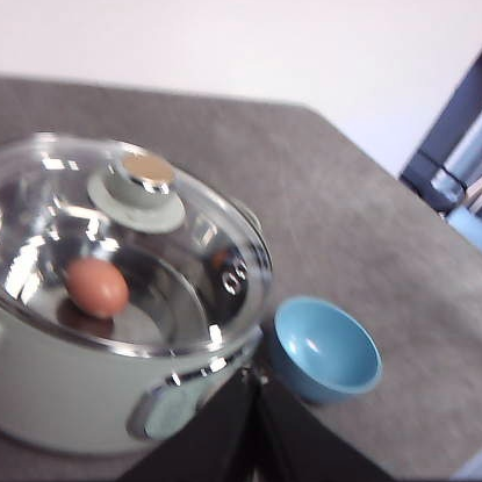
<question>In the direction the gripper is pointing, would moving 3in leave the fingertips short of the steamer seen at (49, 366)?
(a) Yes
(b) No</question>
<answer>(a) Yes</answer>
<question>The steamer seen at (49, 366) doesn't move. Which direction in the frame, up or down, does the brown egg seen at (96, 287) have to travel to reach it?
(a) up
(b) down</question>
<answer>(b) down</answer>
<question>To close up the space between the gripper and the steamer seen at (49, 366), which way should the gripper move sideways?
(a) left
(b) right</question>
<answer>(a) left</answer>
